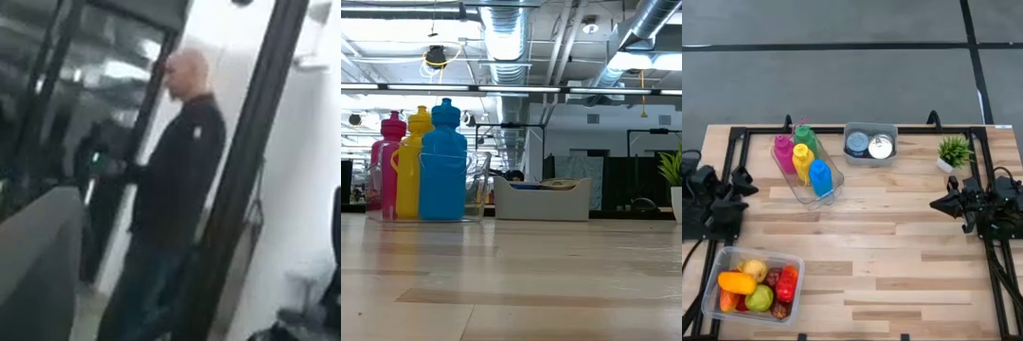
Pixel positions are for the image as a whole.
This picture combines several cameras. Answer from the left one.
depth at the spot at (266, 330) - 115.9 centimetres.
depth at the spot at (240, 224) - 85.9 centimetres.
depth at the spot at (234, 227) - 84.7 centimetres.
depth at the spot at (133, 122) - 517.6 centimetres.
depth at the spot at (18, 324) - 7.4 centimetres.
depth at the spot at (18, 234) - 8.6 centimetres.
